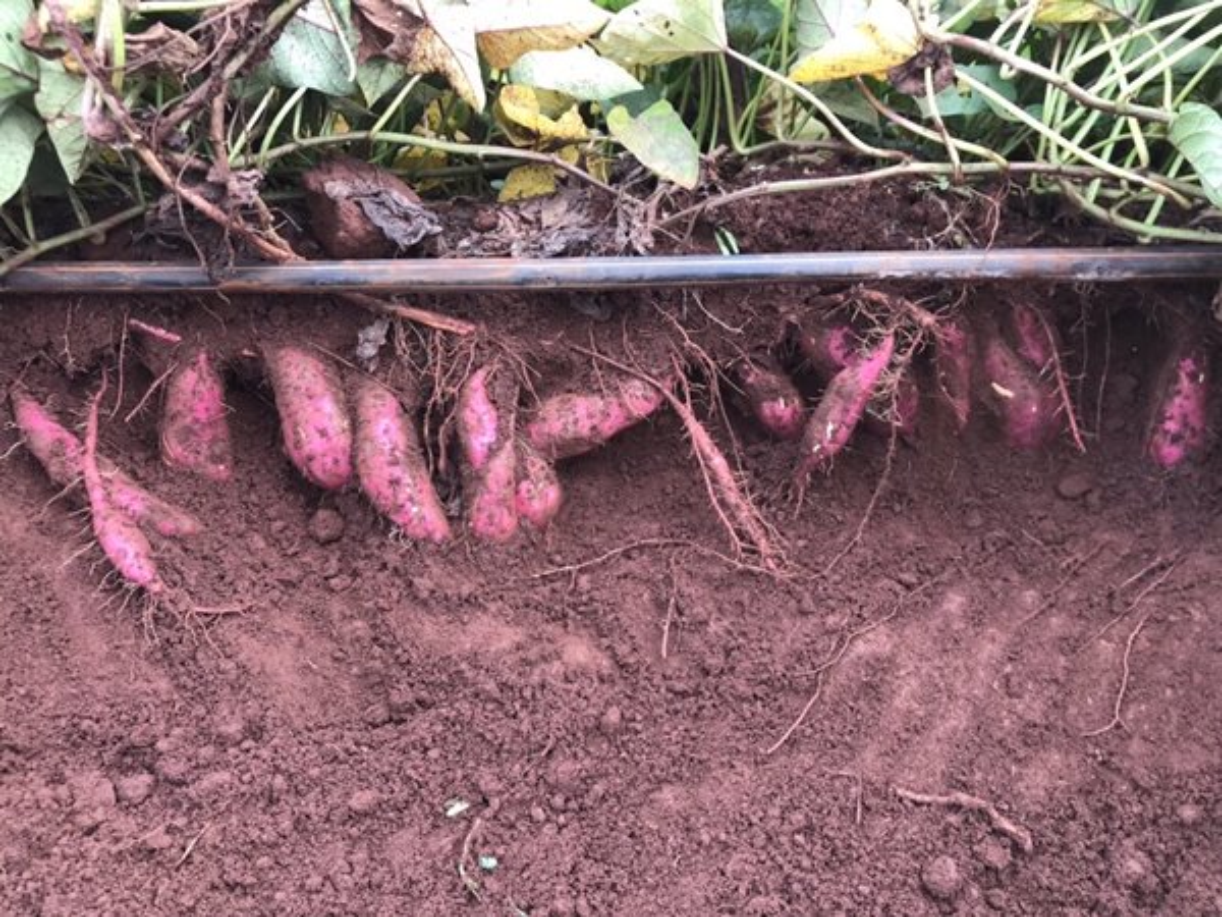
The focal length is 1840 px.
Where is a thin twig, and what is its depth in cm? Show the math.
Pixel: (978, 807)
Endpoints: (893, 787), (1033, 842)
Span in pixels = √((1033 - 893)² + (842 - 787)²) = 150 px
Physical span ≈ 11.7 cm
Depth = focal length × physical span / span in pixels = 1840 × 11.7 / 150 = 143.5 cm
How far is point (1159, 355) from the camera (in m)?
1.64
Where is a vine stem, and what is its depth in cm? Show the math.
Pixel: (889, 176)
Endpoints: (660, 225), (1218, 237)
Span in pixels = √((1218 - 660)² + (237 - 225)²) = 558 px
Physical span ≈ 46.1 cm
Depth = focal length × physical span / span in pixels = 1840 × 46.1 / 558 = 152.0 cm
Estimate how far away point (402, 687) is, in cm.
151.3
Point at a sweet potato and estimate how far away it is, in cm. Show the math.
Pixel: (115, 520)
Endpoints: (90, 404), (149, 591)
Span in pixels = √((149 - 90)² + (591 - 404)²) = 196 px
Physical span ≈ 16.5 cm
Depth = focal length × physical span / span in pixels = 1840 × 16.5 / 196 = 154.9 cm
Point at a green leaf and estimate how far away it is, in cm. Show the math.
Pixel: (575, 74)
Endpoints: (510, 68), (640, 84)
Span in pixels = √((640 - 510)² + (84 - 68)²) = 131 px
Physical span ≈ 10.9 cm
Depth = focal length × physical span / span in pixels = 1840 × 10.9 / 131 = 153.1 cm
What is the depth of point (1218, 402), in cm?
162.0
